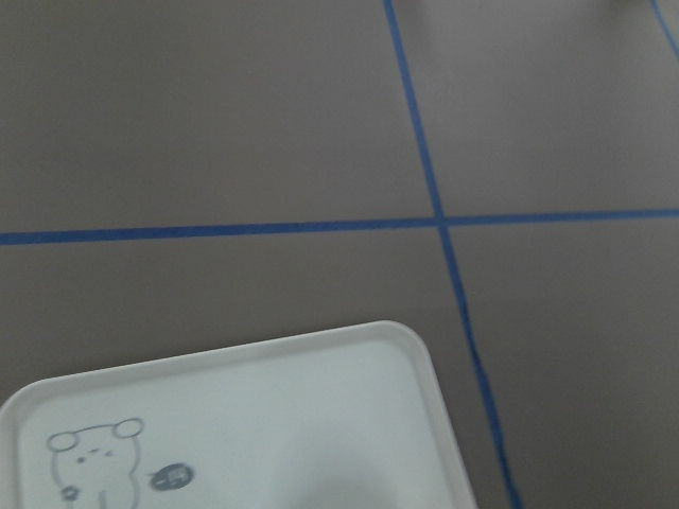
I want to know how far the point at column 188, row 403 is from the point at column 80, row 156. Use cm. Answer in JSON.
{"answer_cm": 22.1}
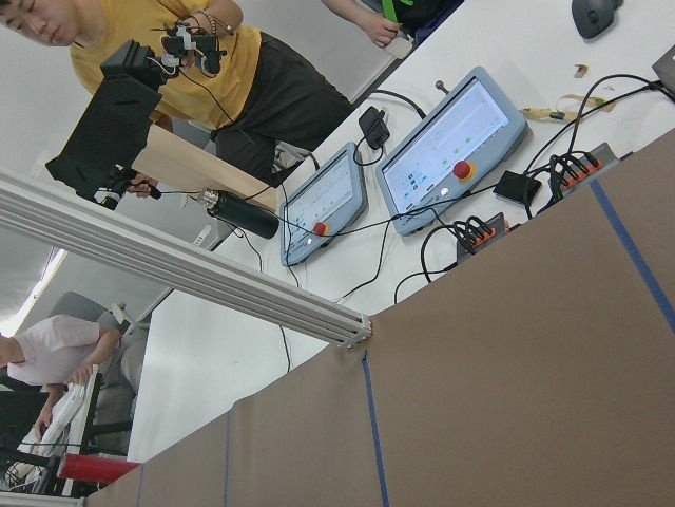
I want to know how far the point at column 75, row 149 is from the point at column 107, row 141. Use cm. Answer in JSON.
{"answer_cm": 8.7}
